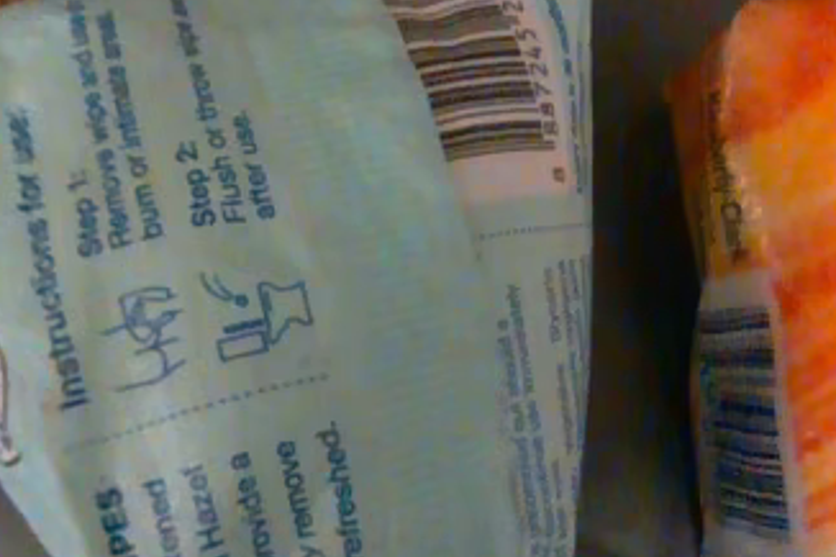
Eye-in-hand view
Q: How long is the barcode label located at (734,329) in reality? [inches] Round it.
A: It's 1 in long.
